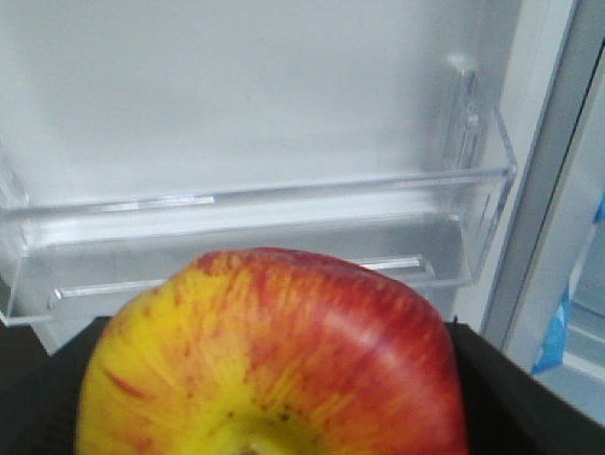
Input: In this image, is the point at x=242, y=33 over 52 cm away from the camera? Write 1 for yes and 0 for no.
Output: 0
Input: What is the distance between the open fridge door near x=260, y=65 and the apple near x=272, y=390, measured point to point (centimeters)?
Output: 22.9 cm.
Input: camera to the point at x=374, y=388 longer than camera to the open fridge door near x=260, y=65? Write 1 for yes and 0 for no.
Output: 0
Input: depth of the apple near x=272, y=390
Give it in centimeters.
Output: 8.5 cm.
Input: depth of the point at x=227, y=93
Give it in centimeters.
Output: 29.8 cm.
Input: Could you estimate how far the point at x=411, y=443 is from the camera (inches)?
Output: 3.3 in.
